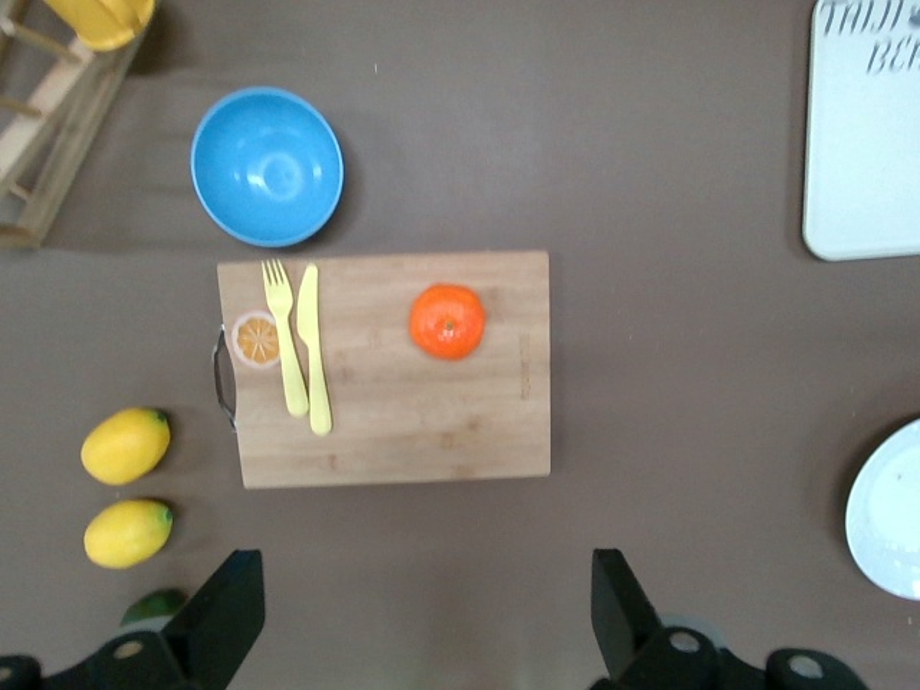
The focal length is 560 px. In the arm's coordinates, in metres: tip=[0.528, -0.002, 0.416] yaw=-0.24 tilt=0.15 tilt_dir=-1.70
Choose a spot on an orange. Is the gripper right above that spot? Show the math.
Orange: at (447, 319)
Where the gripper would land: (445, 327)
Error right in the picture ≈ 0.001 m
Error up in the picture ≈ 0.007 m
Picture right, in the arm's axes = (cos(yaw), sin(yaw)) = (cos(-0.24), sin(-0.24)) = (0.971, -0.238)
Picture up, in the arm's axes = (-sin(yaw), cos(yaw)) = (0.238, 0.971)
Move = error right × picture right + error up × picture up = 0.001 × (0.971, -0.238) + 0.007 × (0.238, 0.971) = (0.003, 0.007) m
Goal = tip + move = (0.528, -0.002) + (0.003, 0.007) = (0.531, 0.005) m
Distance to move = √(0.003² + 0.007²) = 0.008 m
Lined up (within 0.02 m)? 0.008 < 0.02, so yes
